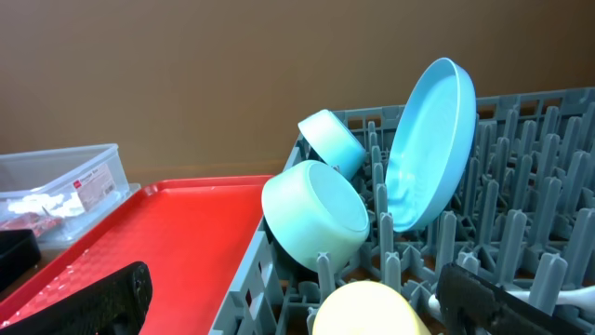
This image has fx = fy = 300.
gripper approach offset of the cup at (337,147):
31 centimeters
the red tray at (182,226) forward distance from tips along the tool axis:
32 centimeters
side offset from the fingertips to the red tray:
18 centimeters left
forward fingertip travel left to the blue plate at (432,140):
25 centimeters
